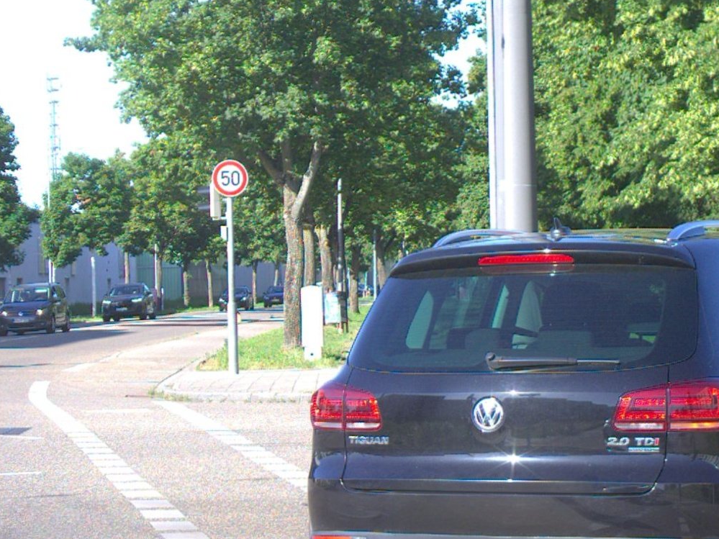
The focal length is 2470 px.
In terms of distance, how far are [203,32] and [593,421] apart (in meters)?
41.4

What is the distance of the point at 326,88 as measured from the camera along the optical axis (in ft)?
161

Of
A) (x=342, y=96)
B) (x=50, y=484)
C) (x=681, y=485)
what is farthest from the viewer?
(x=342, y=96)

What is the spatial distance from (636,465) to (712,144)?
76.1ft

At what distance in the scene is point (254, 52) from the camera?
4980cm

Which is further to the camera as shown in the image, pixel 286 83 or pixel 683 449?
pixel 286 83

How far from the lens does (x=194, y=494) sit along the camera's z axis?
16.7m

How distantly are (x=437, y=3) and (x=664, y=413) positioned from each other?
139 ft

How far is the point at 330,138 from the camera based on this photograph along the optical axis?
53.5 m

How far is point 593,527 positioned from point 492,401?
1.74 ft

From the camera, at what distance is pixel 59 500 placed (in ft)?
53.3

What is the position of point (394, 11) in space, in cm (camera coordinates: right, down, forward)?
(69, -505, 4895)

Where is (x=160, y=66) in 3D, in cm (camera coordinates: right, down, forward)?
(-394, -400, 4881)

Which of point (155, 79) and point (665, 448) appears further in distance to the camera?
point (155, 79)

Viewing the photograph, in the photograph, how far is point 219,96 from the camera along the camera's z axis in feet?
163

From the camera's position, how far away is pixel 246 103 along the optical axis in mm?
49774

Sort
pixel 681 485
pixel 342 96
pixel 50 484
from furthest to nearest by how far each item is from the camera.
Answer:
pixel 342 96 > pixel 50 484 > pixel 681 485

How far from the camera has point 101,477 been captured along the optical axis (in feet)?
59.6

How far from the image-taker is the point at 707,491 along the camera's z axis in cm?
810

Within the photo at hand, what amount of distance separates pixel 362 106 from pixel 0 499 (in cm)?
3532

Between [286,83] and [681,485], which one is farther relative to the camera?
[286,83]

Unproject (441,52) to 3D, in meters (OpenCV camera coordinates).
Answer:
(1.65, -4.37, 50.12)

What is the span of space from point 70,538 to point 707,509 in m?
6.59
